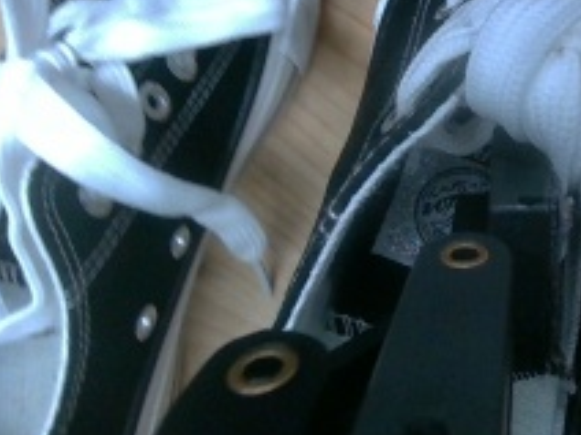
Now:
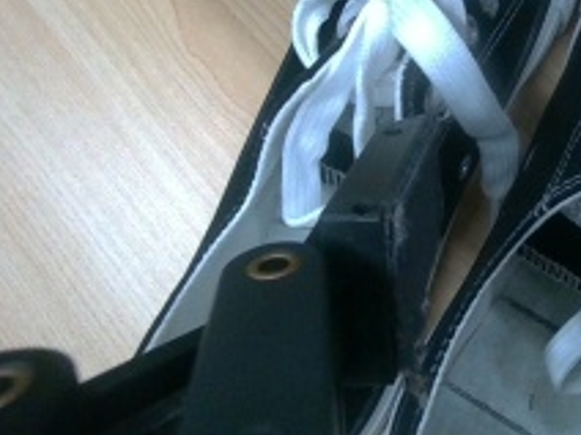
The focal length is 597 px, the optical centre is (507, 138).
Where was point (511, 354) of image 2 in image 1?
hidden
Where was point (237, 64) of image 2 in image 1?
out of view
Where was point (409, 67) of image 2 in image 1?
[43, 161]
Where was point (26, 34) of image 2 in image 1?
out of view
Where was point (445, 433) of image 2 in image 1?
out of view
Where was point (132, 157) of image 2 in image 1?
out of view
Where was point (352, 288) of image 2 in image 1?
on the gripper
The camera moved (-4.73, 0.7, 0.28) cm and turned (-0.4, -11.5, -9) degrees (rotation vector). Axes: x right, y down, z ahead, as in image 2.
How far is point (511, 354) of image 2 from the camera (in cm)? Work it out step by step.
Same point in image 1: hidden, so can't triangulate
Depth: about 19.0 cm
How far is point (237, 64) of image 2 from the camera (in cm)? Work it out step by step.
Same point in image 1: out of view, so can't triangulate
Depth: about 23.3 cm
